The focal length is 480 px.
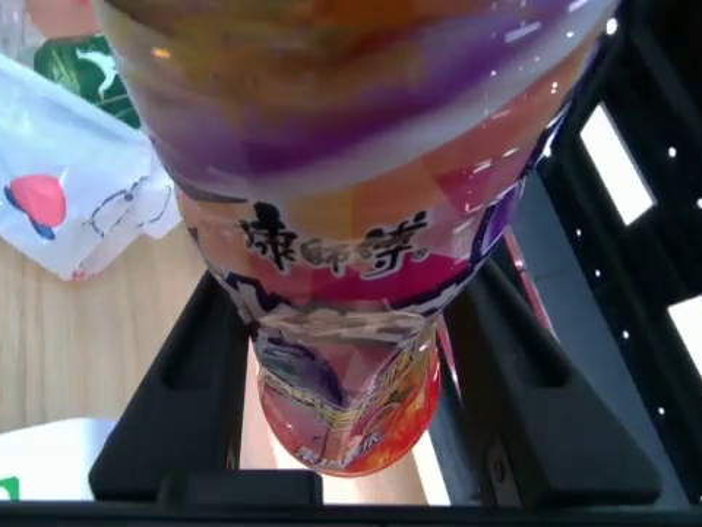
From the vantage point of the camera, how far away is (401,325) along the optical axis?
0.280ft

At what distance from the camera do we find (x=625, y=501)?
6.7cm

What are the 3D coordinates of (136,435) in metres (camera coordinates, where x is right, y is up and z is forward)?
(-0.033, -0.026, 0.070)

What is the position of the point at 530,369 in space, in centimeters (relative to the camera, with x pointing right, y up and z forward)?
(3.1, -1.8, 8.6)

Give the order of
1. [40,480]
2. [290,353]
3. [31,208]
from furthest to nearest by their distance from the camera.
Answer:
[31,208] → [40,480] → [290,353]

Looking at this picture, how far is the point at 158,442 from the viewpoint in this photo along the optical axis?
2.74 inches

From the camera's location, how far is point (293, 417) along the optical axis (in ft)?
0.397

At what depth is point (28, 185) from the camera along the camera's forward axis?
209mm

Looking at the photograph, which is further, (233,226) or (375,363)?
(375,363)

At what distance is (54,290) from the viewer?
258 millimetres

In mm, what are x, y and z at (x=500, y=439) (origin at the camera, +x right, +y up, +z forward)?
(25, -30, 82)

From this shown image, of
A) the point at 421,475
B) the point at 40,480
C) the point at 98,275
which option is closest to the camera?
the point at 40,480

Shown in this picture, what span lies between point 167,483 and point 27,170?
0.666 feet

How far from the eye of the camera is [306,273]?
70 millimetres

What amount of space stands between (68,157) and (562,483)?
0.239 metres

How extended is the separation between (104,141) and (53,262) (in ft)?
0.227

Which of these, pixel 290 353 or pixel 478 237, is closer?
pixel 478 237

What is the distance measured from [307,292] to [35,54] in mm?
304

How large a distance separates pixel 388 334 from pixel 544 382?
0.027 m

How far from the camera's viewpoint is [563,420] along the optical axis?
0.076 m

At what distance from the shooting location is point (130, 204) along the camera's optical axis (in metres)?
0.264

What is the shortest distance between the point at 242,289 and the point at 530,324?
5.3cm

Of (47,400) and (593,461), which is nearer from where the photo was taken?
(593,461)
